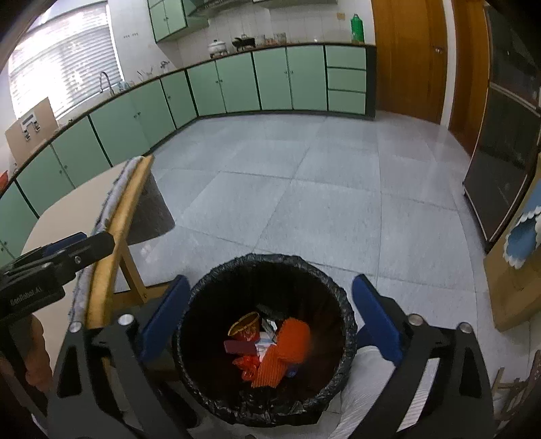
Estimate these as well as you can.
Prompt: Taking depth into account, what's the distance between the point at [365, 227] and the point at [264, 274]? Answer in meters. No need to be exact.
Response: I'd say 0.58 meters.

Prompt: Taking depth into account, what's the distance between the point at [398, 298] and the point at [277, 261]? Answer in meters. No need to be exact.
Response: I'd say 0.49 meters.

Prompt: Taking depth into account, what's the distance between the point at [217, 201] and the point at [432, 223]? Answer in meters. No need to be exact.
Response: I'd say 1.11 meters.

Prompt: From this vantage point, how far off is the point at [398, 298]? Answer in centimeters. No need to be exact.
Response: 58 centimeters from the camera.

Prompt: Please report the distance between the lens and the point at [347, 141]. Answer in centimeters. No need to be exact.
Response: Roughly 139 centimeters from the viewpoint.

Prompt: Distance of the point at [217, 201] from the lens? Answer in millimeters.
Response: Roughly 1081 millimeters from the viewpoint.

